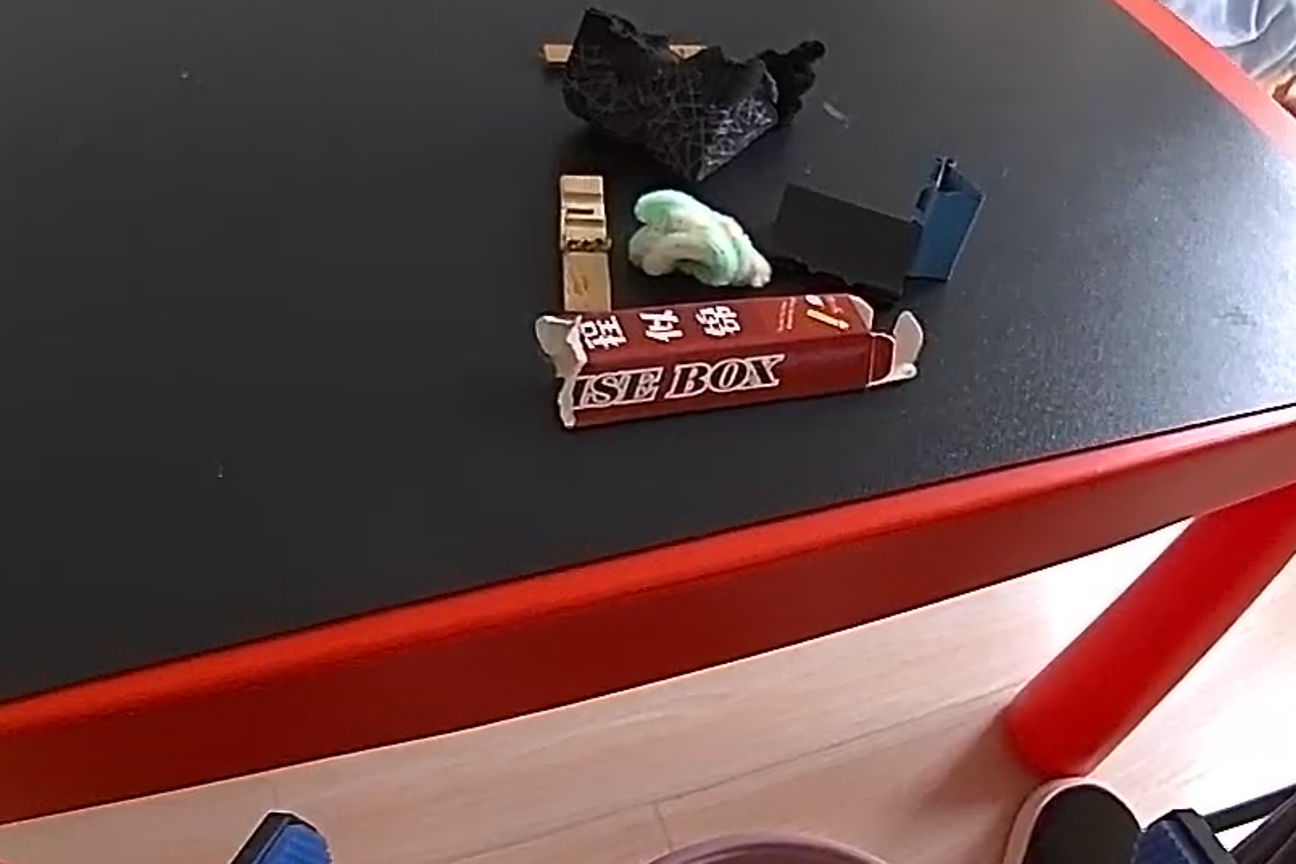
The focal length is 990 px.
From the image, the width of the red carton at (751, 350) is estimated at 2.5 centimeters.
